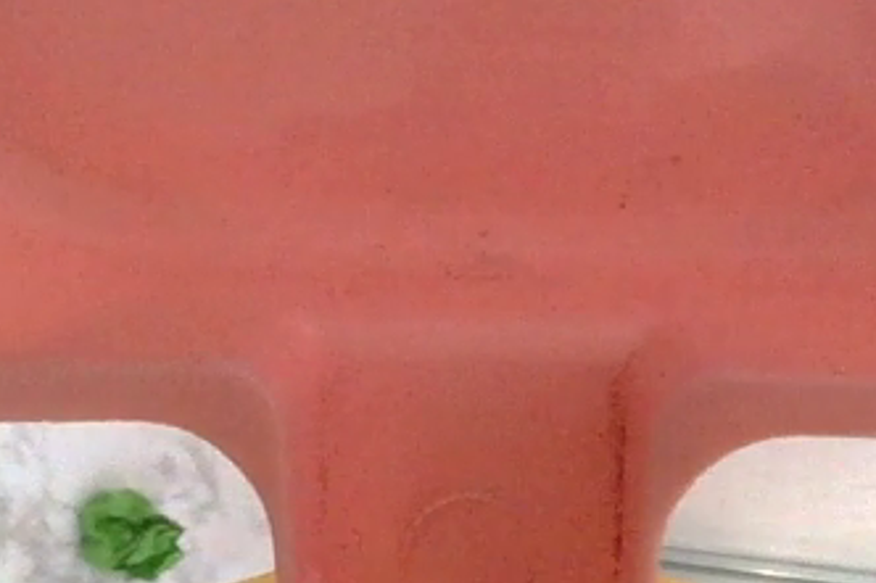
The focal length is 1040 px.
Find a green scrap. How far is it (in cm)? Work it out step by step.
Pixel: (127, 536)
Edge pixels: (78, 520), (180, 545)
Size in pixels = sqrt((180 - 78)**2 + (545 - 520)**2) = 105 px
Actual size ~ 6.6 cm
Distance from the camera = focal length * actual size / size in pixels = 1040 * 6.6 / 105 = 65.4 cm
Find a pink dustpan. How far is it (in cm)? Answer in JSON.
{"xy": [492, 104], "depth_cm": 9.6}
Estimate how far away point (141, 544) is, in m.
0.65
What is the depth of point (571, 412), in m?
0.07
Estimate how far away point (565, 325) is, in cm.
7.5
